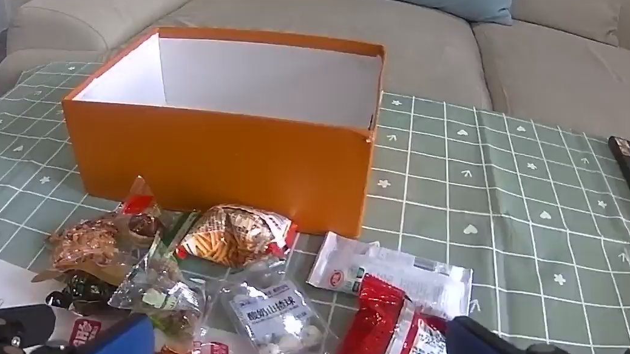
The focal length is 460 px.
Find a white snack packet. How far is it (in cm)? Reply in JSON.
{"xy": [437, 288], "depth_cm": 36.7}
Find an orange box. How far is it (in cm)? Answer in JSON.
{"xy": [266, 120], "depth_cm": 35.5}
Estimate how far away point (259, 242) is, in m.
0.353
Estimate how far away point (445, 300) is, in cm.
35.8
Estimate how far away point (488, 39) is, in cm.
88.4
